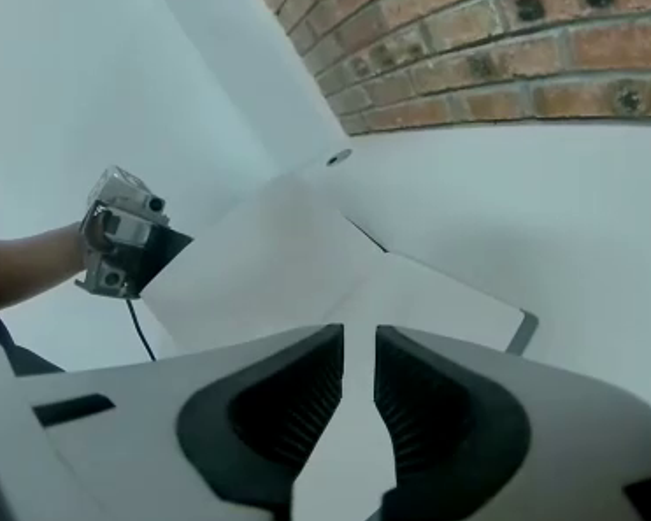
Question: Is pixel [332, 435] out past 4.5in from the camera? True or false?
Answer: True.

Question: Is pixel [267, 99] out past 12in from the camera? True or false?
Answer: True.

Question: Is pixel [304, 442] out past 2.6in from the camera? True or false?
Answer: True.

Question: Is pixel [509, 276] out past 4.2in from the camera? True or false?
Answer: True.

